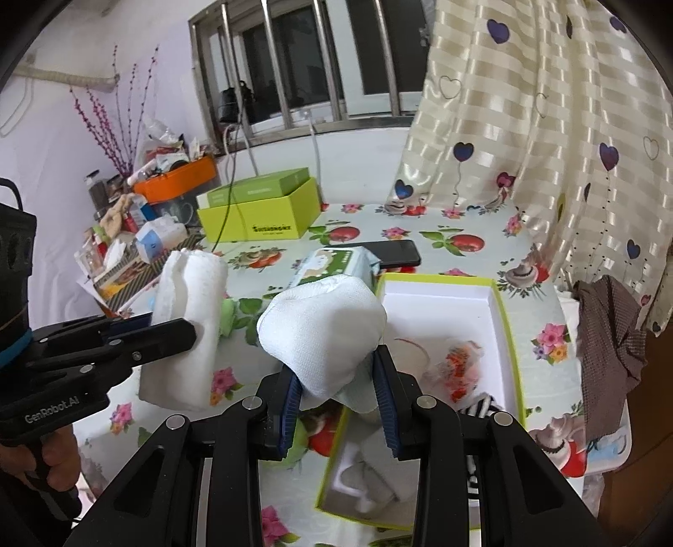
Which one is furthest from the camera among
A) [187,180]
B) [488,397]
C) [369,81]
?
[187,180]

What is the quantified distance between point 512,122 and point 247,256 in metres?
0.59

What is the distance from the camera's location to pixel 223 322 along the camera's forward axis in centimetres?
32.7

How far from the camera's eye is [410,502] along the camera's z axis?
0.453 feet

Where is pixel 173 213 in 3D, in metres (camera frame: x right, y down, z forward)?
(-0.501, -0.226, 0.665)

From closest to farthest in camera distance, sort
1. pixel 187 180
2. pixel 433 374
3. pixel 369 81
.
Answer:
pixel 433 374 < pixel 369 81 < pixel 187 180

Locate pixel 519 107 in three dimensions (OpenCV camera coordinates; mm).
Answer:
(339, -330, 299)

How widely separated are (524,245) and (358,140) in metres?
0.42

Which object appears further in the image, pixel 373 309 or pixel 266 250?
pixel 266 250

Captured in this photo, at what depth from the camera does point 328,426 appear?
8.52 inches

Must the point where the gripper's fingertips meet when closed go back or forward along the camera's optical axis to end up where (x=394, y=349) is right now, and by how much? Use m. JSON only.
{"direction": "forward", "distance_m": 0.091}

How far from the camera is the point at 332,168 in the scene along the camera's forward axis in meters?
0.60

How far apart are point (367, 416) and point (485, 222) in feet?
1.51

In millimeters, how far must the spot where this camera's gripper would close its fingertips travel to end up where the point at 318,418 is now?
131

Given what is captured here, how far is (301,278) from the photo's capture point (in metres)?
0.30

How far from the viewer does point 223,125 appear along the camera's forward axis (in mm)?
630

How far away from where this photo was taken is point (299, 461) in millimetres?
190

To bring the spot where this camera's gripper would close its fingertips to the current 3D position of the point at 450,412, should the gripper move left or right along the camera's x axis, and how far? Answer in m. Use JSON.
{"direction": "right", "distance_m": 0.035}

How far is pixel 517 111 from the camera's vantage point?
12.07 inches

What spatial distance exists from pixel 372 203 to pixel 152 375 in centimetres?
59.8

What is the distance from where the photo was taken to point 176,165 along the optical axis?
0.57 metres

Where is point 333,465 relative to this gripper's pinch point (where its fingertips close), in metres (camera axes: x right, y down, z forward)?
(-0.003, 0.101, 0.036)

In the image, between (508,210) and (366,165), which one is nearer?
(508,210)

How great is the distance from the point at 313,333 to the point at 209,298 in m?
0.08

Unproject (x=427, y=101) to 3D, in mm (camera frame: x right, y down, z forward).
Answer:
(185, -374, 403)

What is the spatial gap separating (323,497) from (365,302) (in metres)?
0.15
